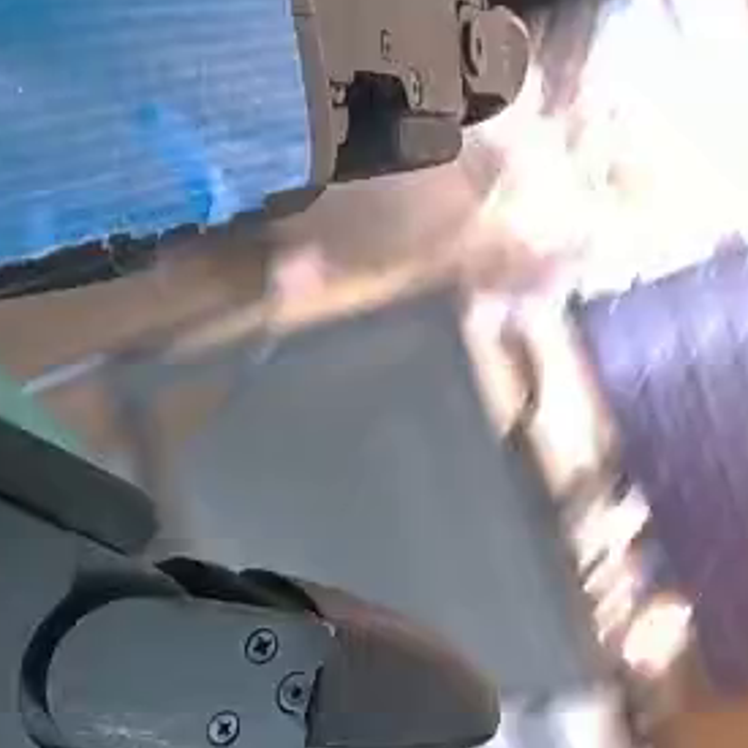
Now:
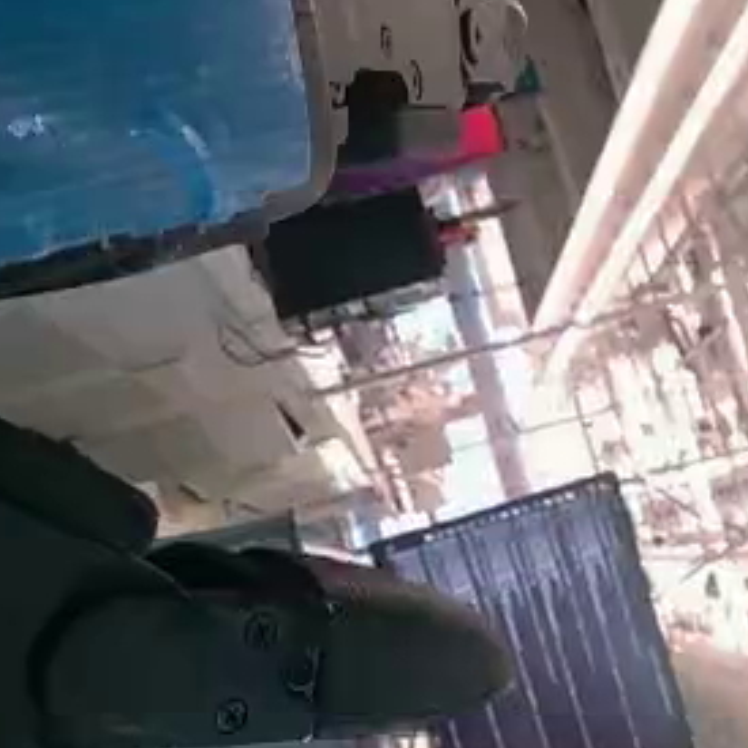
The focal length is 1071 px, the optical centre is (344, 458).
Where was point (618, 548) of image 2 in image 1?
out of view
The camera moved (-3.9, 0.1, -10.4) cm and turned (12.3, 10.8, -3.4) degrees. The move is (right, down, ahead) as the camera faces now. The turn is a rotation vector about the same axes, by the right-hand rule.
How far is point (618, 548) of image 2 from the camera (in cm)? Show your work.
Same point in image 1: out of view, so can't triangulate
Depth ≈ 147.2 cm
